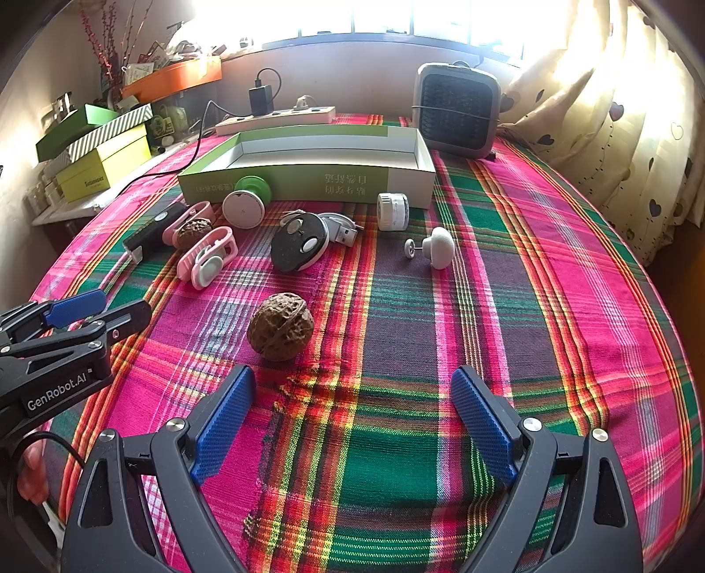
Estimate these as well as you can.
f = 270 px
If y coordinates were measured upward from the bottom edge of the photo, which of the power strip or the white round cap located at x=393, y=211 would have the smaller y? the white round cap
Looking from the camera, where would a wedge on the power strip stop it from drifting sideways into the white knob, left or right? right
If the arm slides the white round cap located at x=393, y=211 to the right in the image, does that move it toward or away from the power strip? away from
